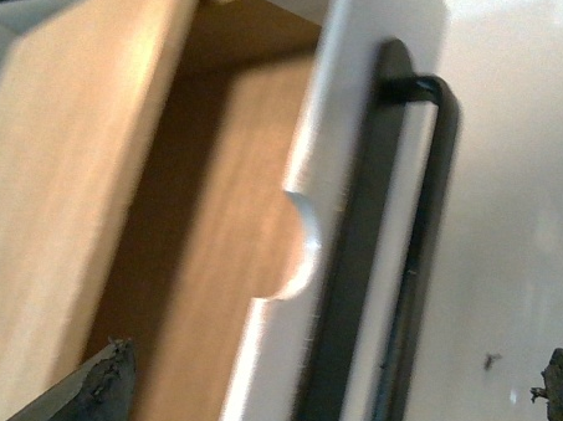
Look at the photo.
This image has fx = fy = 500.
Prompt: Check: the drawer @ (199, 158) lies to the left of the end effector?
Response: yep

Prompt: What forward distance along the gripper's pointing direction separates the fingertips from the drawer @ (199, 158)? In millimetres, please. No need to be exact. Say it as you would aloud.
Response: two hundred fifty-two millimetres

